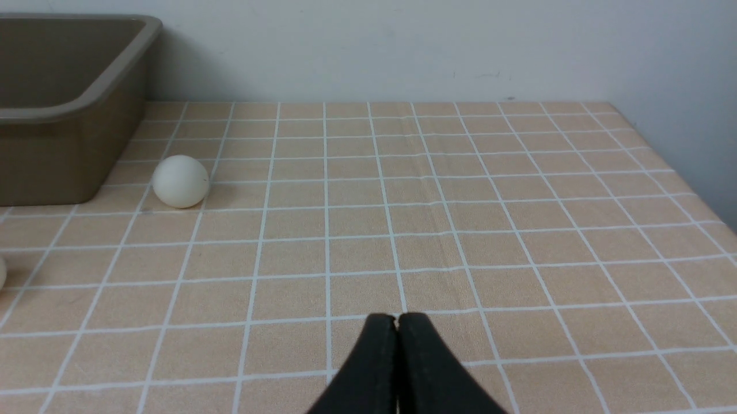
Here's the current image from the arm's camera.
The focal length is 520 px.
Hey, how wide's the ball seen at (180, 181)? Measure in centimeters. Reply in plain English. It measures about 4.1 centimeters.
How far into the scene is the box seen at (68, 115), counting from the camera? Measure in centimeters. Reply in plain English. 34.4 centimeters.
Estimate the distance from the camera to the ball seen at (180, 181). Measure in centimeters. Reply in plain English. Depth: 39.1 centimeters.
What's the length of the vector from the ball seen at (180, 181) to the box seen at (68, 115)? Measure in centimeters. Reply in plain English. It's about 8.3 centimeters.
